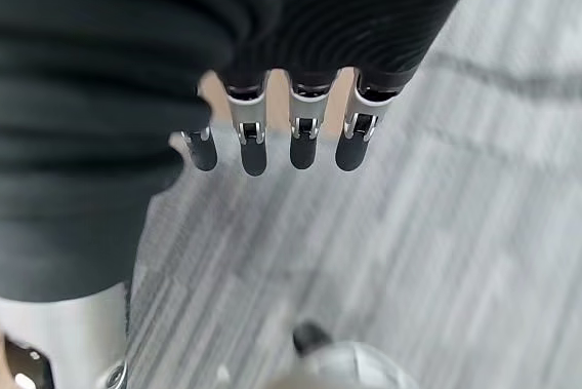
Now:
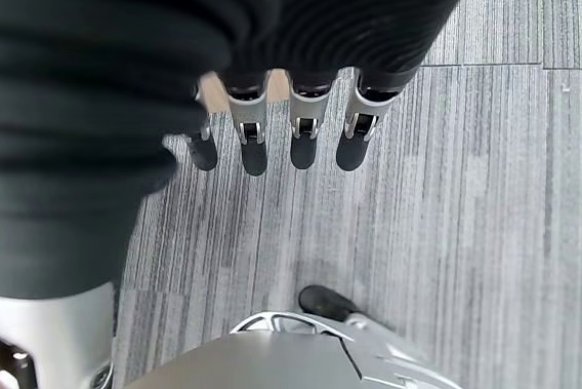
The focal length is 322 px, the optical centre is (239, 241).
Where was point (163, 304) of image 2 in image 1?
[167, 289]
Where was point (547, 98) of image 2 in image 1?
out of view
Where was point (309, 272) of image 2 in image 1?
[314, 308]
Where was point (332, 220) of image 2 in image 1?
[352, 266]
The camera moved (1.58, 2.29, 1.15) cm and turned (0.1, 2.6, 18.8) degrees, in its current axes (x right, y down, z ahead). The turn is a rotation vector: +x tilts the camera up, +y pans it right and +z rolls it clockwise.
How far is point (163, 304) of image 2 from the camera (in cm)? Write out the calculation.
In image 1: (167, 289)
Lens distortion: small
Without the rotation = (167, 289) rotated by (-0.1, -2.6, -18.8) degrees = (171, 313)
Parallax in y = 313 − 304 = 9 px, too small to triangulate
Estimated depth ≈ 66.6 cm
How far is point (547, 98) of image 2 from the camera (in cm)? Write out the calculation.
In image 1: out of view, so can't triangulate
Estimated depth ≈ 56.6 cm
